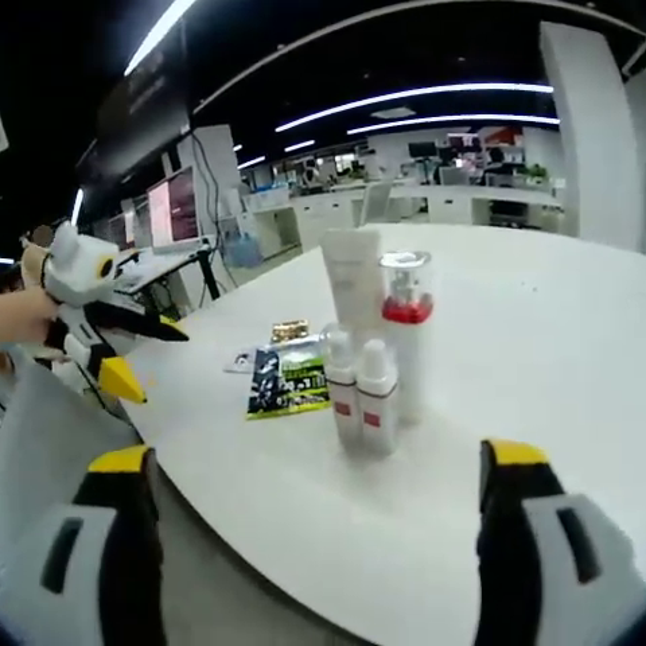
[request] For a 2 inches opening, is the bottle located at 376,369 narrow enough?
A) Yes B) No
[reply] A)
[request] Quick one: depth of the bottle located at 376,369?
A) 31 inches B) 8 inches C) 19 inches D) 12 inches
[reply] B)
